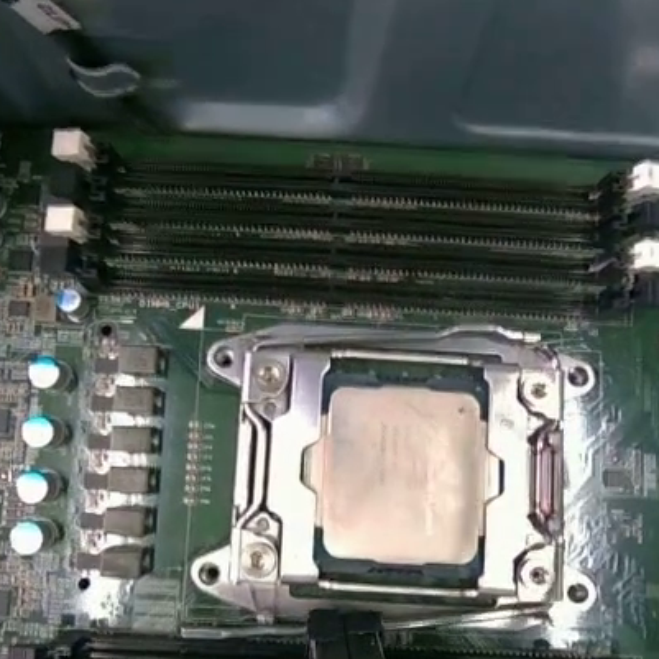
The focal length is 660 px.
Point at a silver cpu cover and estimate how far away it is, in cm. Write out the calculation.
Location: (387, 480)
Opposite edges: (235, 474), (562, 477)
Size in the image = √((562 − 235)² + (477 − 474)²) = 327 px
True size ≈ 8.3 cm
Distance from the camera = focal length × true size / size in the image = 660 × 8.3 / 327 = 16.8 cm
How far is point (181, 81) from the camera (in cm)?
16.4
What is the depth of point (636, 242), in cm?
16.2
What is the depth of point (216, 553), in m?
0.165
